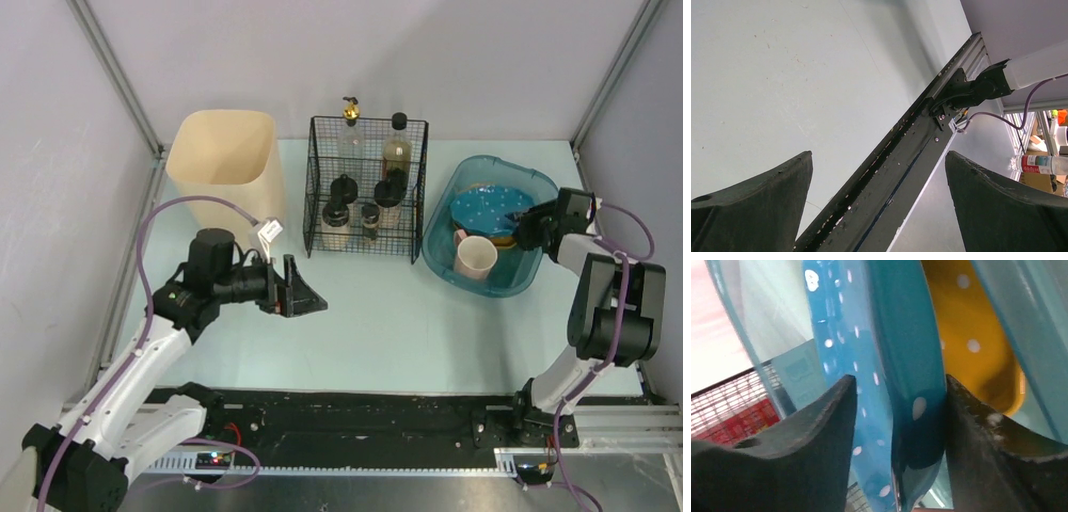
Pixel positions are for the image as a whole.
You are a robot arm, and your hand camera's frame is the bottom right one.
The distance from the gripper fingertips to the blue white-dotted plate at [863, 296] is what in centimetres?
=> ~5.1 cm
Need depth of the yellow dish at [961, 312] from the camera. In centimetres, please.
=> ~17.7 cm
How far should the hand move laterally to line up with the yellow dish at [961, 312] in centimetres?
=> 3.4 cm right
